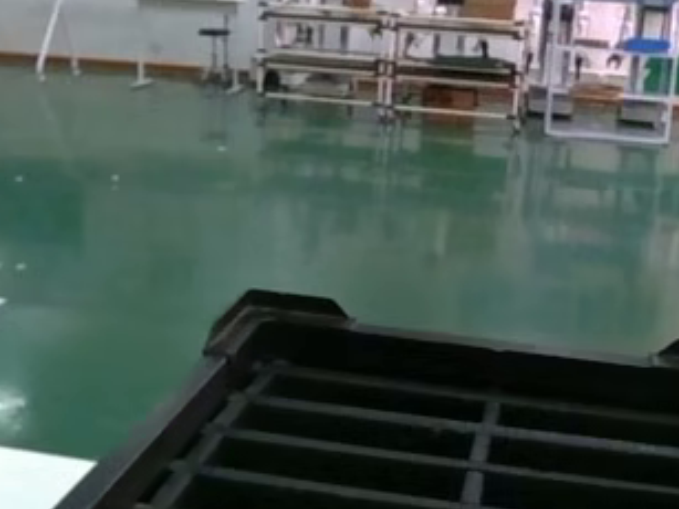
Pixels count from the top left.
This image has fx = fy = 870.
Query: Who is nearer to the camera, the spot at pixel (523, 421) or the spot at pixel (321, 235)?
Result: The spot at pixel (523, 421).
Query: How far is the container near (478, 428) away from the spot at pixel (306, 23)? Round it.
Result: Roughly 5.9 m.
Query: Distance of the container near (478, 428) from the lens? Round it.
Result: Roughly 0.5 m.
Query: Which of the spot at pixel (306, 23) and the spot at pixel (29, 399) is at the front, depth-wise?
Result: The spot at pixel (29, 399).
